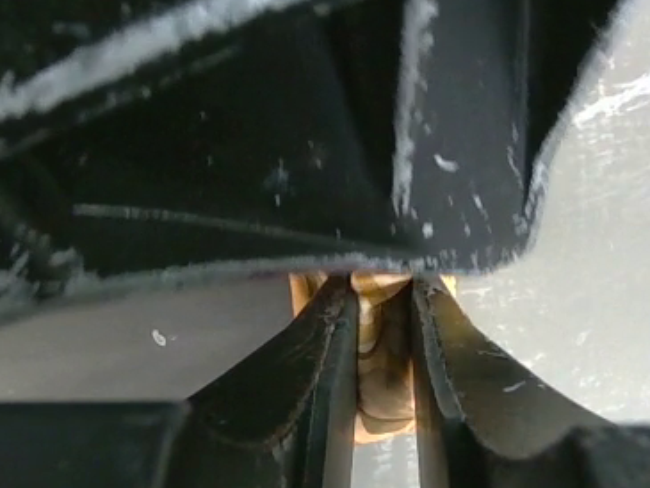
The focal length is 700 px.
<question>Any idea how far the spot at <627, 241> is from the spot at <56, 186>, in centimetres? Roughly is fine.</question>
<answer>14 centimetres</answer>
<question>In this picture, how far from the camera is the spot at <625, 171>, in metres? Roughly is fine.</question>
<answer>0.16 metres</answer>
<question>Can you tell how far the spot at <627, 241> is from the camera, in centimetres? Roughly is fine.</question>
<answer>16 centimetres</answer>
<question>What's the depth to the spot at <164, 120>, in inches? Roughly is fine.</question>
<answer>3 inches</answer>
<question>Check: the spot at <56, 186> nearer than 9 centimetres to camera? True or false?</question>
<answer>true</answer>
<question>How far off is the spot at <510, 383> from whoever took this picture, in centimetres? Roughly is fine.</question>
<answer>9 centimetres</answer>
